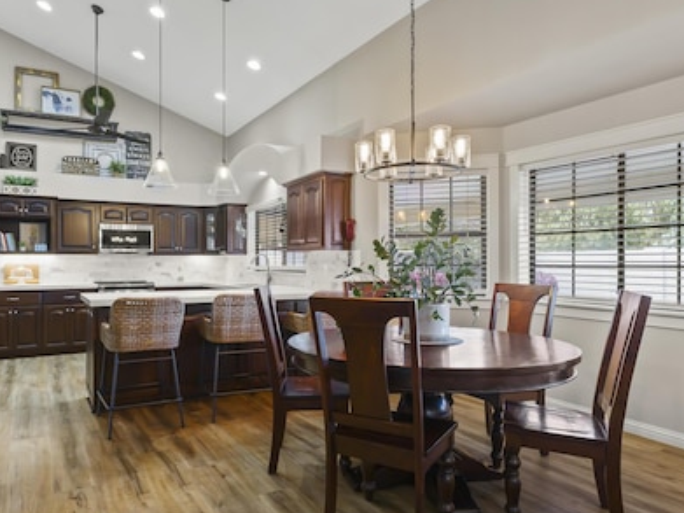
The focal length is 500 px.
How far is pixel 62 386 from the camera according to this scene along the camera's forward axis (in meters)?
4.54

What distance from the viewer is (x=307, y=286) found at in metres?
6.11

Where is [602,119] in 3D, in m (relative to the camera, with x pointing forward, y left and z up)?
(3.98, -1.91, 1.01)

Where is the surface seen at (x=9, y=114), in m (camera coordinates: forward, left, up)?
(6.37, 4.56, 1.94)

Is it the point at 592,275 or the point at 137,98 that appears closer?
the point at 592,275

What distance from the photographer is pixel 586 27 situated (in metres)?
3.09

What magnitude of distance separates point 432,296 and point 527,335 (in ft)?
2.32

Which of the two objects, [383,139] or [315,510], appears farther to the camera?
[383,139]

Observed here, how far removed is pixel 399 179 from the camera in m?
3.49

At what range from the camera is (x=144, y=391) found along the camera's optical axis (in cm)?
396

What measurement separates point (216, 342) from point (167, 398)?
2.50 feet

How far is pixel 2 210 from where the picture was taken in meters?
5.98

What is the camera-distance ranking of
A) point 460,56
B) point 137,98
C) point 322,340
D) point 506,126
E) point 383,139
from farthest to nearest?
point 137,98
point 506,126
point 460,56
point 383,139
point 322,340

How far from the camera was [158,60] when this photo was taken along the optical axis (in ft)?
20.5

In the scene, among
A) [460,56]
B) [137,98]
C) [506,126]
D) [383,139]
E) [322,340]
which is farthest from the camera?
[137,98]

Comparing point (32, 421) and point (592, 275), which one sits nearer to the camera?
point (32, 421)

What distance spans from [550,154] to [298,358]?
2.95 m

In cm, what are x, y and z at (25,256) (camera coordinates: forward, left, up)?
(635, 434, 0)

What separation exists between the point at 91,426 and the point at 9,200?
13.4ft

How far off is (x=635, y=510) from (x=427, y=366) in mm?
1396

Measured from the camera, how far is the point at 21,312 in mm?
5784

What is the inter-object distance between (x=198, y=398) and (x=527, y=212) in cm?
333

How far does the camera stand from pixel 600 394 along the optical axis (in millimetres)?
2647
